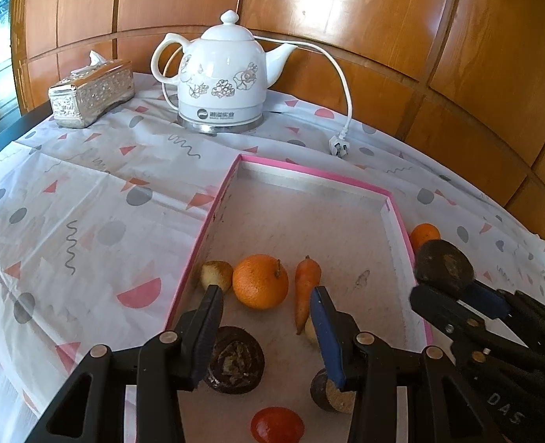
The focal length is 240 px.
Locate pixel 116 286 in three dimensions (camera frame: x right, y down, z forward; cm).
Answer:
(-12.4, 5.2, 15.8)

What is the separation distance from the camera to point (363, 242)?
238 mm

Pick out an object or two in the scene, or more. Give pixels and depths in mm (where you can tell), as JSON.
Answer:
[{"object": "red tomato", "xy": [277, 427], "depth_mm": 97}, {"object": "silver tissue box", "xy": [91, 93], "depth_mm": 305}, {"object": "loose plug", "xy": [340, 146], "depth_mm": 359}, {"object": "carrot", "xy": [305, 288]}, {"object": "white kettle", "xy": [224, 83], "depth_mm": 295}]

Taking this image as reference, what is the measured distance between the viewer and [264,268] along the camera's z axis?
15.4 centimetres

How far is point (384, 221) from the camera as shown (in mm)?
263

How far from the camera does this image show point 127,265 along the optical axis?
0.573ft

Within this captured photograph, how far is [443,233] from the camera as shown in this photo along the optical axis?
0.984ft

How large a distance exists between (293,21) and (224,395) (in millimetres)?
542

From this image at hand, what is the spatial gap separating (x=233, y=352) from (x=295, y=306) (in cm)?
6.4

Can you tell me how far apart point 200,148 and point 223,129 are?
0.077 m

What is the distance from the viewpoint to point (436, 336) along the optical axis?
17.7 centimetres

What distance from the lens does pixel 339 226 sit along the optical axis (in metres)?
0.248

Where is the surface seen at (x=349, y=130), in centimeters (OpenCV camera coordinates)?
(14.8, -17.3, 42.2)

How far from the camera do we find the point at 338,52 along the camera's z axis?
36.6 centimetres

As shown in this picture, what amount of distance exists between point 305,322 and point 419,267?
89 mm

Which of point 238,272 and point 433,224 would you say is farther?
point 433,224

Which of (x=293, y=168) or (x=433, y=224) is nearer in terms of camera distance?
(x=293, y=168)

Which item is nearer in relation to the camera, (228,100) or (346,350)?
(346,350)
